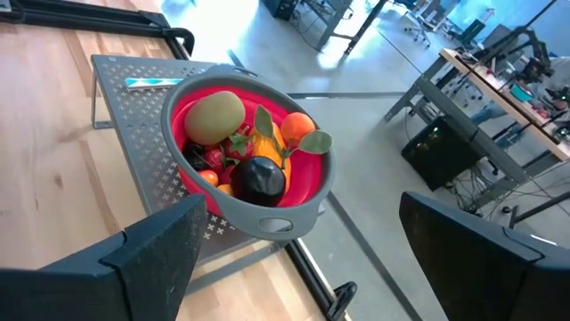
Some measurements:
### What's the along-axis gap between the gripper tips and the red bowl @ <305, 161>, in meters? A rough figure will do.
0.24 m.

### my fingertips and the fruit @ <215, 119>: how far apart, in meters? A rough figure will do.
0.23 m.

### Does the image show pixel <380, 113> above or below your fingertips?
Above.

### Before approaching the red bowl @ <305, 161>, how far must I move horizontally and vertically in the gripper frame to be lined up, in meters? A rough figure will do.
0.02 m right, 0.07 m down.

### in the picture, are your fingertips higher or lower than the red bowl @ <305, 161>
Lower.

